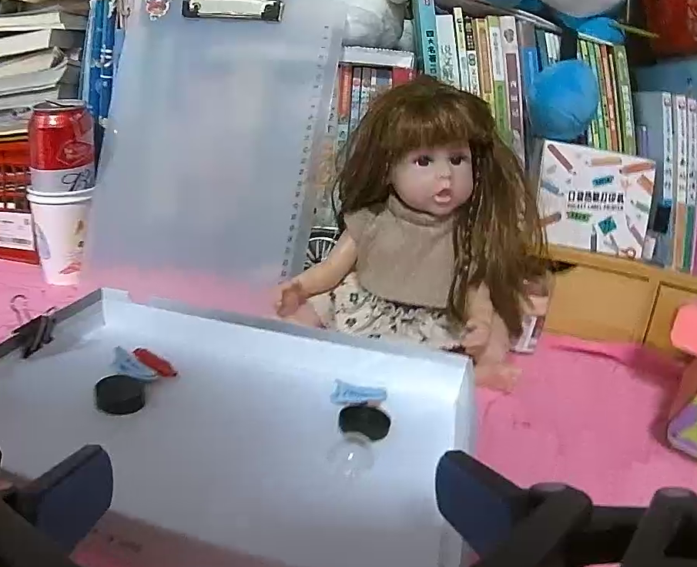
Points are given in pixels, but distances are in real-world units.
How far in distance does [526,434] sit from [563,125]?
0.286 metres

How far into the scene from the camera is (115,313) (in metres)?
0.444

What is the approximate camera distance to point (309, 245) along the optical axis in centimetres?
50.4

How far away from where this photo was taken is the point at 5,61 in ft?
1.707

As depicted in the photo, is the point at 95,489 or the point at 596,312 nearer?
the point at 95,489

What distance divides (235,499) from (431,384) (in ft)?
0.583

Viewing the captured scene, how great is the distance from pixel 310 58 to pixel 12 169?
0.357 meters

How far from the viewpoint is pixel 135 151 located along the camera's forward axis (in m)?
0.523

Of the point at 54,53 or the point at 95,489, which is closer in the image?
the point at 95,489

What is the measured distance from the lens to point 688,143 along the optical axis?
1.584ft

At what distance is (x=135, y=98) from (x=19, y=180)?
0.576ft

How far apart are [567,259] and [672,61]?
268mm

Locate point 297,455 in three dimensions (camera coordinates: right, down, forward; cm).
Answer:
(-2.9, 10.0, 32.4)

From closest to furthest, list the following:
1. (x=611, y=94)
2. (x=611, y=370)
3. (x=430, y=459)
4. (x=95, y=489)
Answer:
1. (x=95, y=489)
2. (x=430, y=459)
3. (x=611, y=370)
4. (x=611, y=94)

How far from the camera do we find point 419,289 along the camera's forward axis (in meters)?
0.475

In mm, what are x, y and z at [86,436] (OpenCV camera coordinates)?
(-153, 90, 305)

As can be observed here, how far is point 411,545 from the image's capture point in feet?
0.862

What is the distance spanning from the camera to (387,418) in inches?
14.25

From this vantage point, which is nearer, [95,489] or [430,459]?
[95,489]

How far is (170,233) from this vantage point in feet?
1.692

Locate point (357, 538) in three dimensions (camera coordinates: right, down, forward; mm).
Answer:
(7, 125, 264)

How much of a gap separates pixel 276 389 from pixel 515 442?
16.9 centimetres

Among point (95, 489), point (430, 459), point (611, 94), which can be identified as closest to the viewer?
point (95, 489)
